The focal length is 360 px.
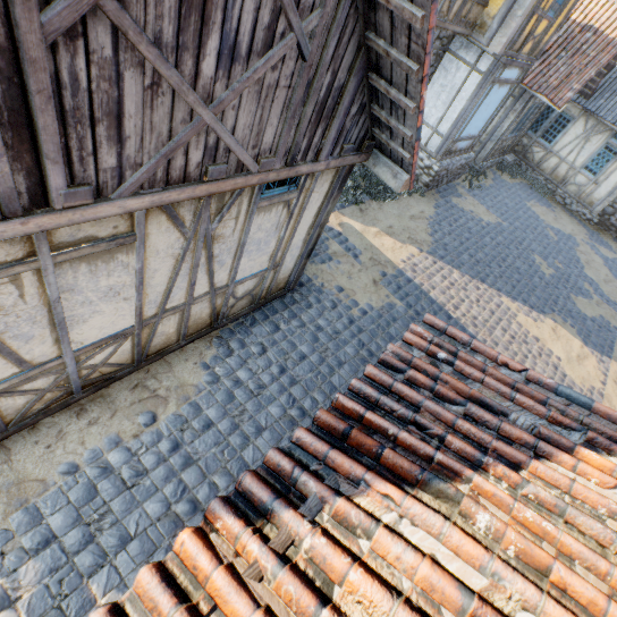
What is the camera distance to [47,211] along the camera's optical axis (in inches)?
93.0

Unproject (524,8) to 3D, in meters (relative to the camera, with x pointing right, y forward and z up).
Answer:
(5.17, 8.96, 7.13)

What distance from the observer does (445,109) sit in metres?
11.3

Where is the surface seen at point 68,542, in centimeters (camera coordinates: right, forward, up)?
(-249, 370, -244)

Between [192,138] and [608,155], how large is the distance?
799 inches

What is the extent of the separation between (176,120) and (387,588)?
9.80ft

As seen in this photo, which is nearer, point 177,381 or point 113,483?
point 113,483

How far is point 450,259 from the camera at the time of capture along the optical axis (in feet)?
34.0

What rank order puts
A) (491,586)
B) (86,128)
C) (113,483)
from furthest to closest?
(113,483) > (86,128) > (491,586)

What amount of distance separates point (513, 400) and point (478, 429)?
0.47m

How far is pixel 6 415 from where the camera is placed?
3.89 metres

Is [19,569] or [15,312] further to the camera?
[19,569]

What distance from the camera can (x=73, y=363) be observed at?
158 inches

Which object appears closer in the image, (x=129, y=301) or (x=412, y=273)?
(x=129, y=301)

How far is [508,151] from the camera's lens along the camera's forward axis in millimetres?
17868

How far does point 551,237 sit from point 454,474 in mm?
15771

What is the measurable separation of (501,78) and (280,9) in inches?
438

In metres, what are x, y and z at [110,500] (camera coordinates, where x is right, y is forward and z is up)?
(-2.24, 4.05, -2.19)

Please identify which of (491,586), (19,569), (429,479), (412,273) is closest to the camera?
(491,586)

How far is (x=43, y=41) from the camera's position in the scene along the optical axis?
1.79m

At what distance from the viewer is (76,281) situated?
3301 millimetres

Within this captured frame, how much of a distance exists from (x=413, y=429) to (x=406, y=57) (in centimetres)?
299

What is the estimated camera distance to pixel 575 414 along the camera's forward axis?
2.37m
